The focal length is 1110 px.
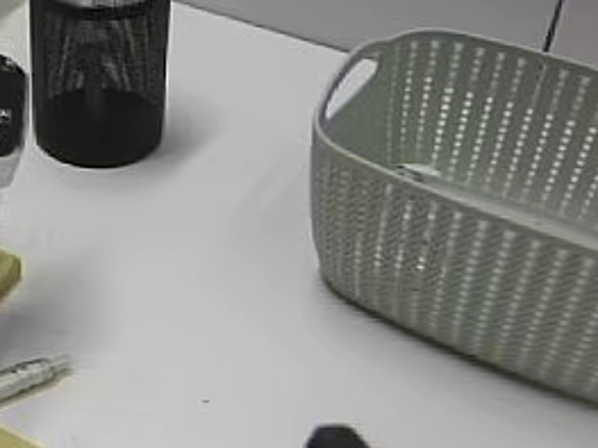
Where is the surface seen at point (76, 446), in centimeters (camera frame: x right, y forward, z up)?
(-9.4, 46.5, -9.5)

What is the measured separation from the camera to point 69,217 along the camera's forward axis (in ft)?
1.942

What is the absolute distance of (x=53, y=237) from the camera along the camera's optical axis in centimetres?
57.8

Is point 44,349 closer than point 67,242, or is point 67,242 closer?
point 44,349

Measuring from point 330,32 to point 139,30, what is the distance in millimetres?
214

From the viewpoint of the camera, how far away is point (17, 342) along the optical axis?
1.676 feet

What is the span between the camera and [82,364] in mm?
504

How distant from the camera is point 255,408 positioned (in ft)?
1.632

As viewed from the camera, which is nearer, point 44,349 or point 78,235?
point 44,349

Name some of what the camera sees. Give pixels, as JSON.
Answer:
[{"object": "black mesh pen holder", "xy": [101, 55]}]

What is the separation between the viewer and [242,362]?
0.519 m

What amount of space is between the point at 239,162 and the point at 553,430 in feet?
0.794

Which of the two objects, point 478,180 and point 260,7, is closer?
point 478,180

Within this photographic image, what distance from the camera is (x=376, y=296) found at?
1.786ft

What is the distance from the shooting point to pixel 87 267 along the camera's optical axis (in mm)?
561

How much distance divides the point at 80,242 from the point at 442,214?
0.195 m

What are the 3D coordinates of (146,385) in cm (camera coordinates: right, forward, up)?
(-6.9, 49.9, -7.3)

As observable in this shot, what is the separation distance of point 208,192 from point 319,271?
8.7cm
